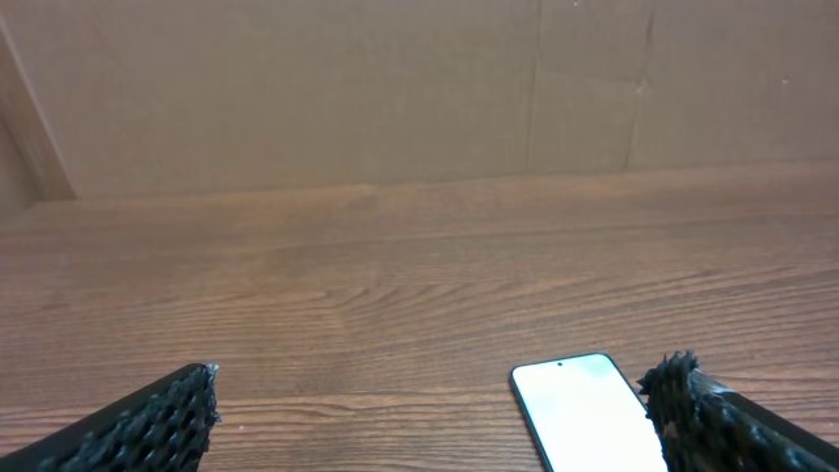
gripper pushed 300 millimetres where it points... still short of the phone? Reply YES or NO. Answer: NO
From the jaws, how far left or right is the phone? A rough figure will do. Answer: right: 107 millimetres
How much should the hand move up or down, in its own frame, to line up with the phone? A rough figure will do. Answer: down: 149 millimetres
